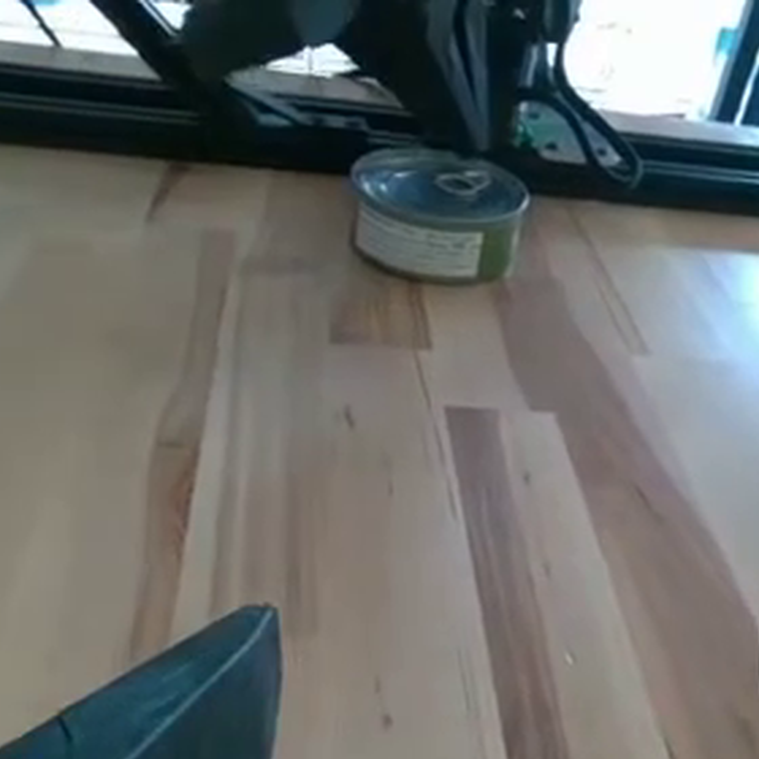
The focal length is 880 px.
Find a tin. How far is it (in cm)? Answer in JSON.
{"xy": [440, 215], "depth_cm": 40.1}
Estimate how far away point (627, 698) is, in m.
0.24
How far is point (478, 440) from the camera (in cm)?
32.7
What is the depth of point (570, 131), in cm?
52.0
